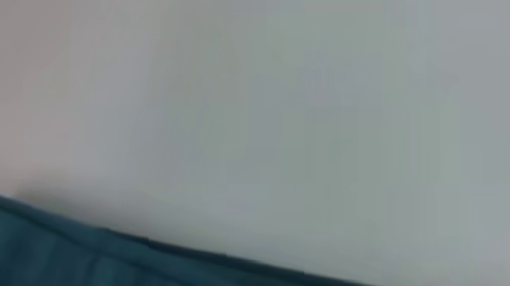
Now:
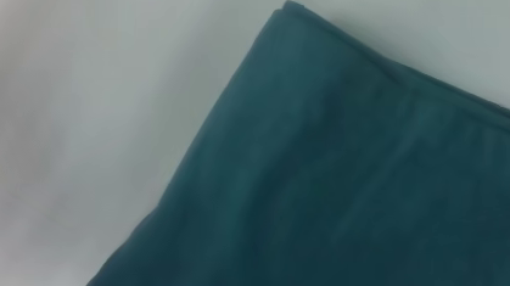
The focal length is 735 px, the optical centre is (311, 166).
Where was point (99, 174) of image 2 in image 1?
out of view
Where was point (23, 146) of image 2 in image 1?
out of view
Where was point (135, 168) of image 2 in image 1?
out of view
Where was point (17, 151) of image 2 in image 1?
out of view
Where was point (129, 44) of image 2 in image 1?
out of view
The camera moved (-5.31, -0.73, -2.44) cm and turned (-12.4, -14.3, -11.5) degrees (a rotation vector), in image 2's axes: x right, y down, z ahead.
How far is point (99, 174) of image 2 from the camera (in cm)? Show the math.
In image 1: out of view, so can't triangulate
Depth by eye ≈ 43.3 cm
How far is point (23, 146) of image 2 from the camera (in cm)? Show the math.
In image 1: out of view, so can't triangulate
Depth by eye ≈ 46.8 cm
